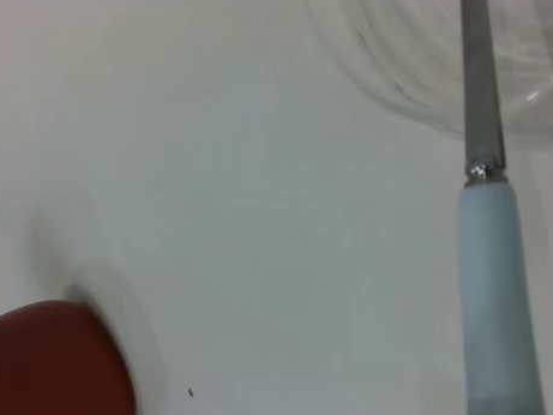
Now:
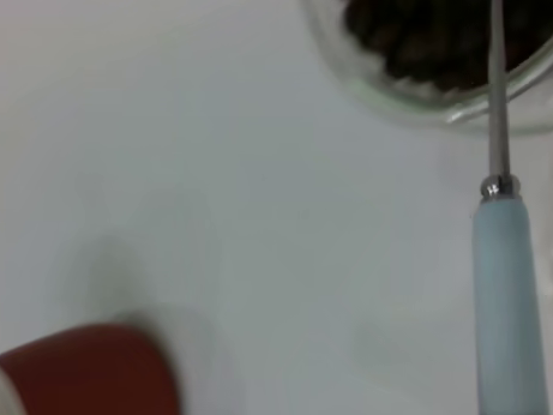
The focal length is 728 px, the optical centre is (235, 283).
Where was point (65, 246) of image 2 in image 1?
[16, 247]
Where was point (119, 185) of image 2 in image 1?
[21, 164]
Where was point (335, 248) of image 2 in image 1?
[151, 133]
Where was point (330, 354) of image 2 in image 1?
[186, 251]
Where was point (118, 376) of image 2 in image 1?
[39, 346]
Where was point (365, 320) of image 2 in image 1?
[193, 198]
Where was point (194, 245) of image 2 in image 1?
[77, 193]
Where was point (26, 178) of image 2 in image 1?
out of view
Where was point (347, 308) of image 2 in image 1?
[179, 193]
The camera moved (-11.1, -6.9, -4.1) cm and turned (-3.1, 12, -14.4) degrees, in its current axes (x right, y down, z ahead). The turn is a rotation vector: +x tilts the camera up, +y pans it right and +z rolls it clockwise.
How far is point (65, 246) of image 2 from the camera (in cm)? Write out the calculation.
Same point in image 1: (16, 247)
Lens distortion: small
With the camera's turn undone = (16, 247) rotated by (3.1, -12, 14.4) degrees = (-141, 124)
Parallax in x = -141 - 65 = -206 px
Pixels from centre = -141 - 235 = -376 px
Depth = (focal length · move right - pixels from centre · move ahead) / parallax = (728 · (-11.1) - (-376) · (-4.1)) / (-206) = (-8080.8 - 1541.6) / (-206) = -9622.4 / (-206) = 46.7 cm
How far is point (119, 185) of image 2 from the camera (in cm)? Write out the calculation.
Same point in image 1: (21, 164)
Lens distortion: small
With the camera's turn undone = (21, 164) rotated by (3.1, -12, 14.4) degrees = (-114, 36)
Parallax in x = -114 - 119 = -233 px
Pixels from centre = -114 - 235 = -349 px
Depth = (focal length · move right - pixels from centre · move ahead) / parallax = (728 · (-11.1) - (-349) · (-4.1)) / (-233) = (-8080.8 - 1430.9) / (-233) = -9511.7 / (-233) = 40.8 cm
